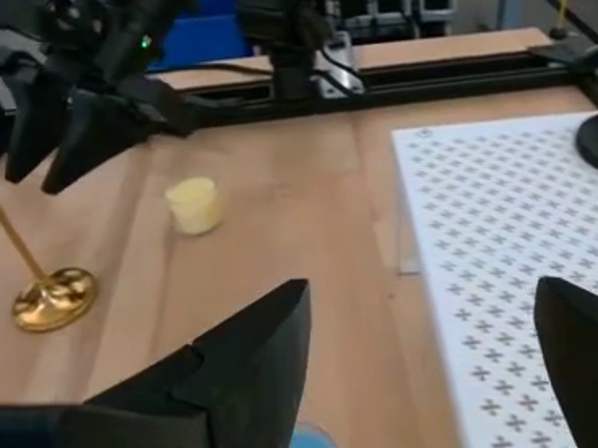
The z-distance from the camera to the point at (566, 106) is 61.1 cm.
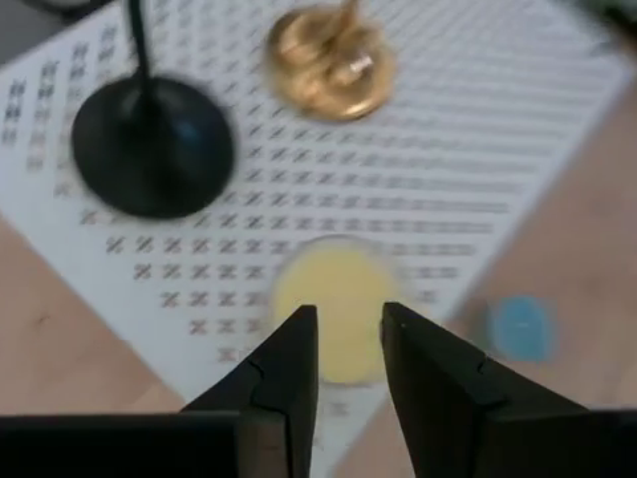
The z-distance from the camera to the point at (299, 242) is 19.1 cm.
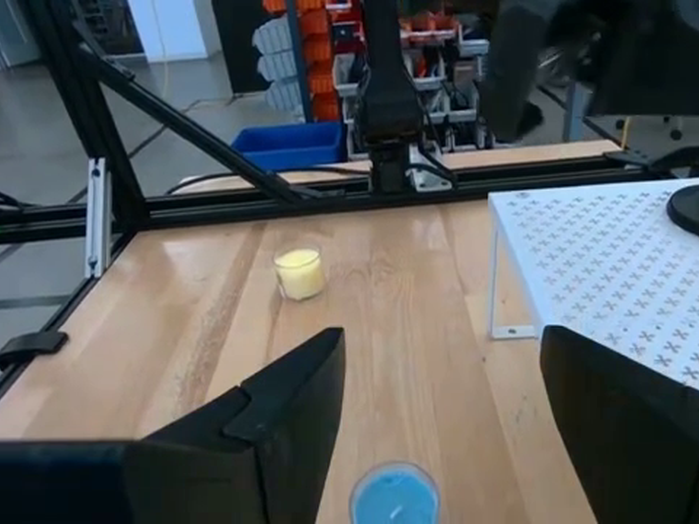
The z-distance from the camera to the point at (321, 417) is 8.6 cm.
